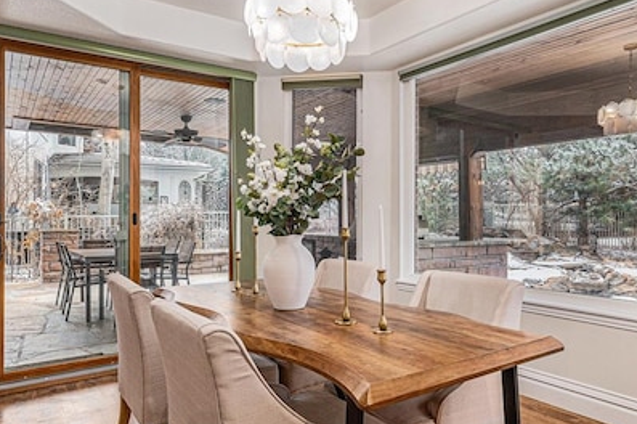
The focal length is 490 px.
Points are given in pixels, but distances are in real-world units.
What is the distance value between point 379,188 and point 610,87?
192cm

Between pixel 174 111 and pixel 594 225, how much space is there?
10.8 ft

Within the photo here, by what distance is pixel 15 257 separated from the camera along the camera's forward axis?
3.56 meters

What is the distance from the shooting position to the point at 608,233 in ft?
8.69

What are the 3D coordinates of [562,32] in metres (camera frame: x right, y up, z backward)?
(1.51, 1.10, -2.91)

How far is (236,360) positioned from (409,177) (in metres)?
3.09

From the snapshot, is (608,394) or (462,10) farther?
(462,10)

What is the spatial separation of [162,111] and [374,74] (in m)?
1.76

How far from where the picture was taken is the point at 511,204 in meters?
3.26

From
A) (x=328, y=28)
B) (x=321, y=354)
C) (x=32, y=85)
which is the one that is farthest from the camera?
(x=32, y=85)

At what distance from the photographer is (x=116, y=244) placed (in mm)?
3911

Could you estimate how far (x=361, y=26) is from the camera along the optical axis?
384cm

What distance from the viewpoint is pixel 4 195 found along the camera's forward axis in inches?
138

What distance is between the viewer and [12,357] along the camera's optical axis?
3.55 meters

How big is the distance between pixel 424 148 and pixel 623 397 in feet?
7.52

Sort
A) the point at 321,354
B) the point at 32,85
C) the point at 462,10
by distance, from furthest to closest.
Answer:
the point at 32,85 → the point at 462,10 → the point at 321,354

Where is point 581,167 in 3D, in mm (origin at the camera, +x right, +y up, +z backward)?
(1577, 264, -2801)

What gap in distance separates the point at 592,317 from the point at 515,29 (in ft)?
6.09

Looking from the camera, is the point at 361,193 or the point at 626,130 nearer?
the point at 626,130

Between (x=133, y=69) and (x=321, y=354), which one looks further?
(x=133, y=69)

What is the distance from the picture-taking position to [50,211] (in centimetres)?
369

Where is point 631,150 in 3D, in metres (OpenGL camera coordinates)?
(1.72, 0.34, -2.54)

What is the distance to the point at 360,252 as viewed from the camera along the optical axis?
4203mm
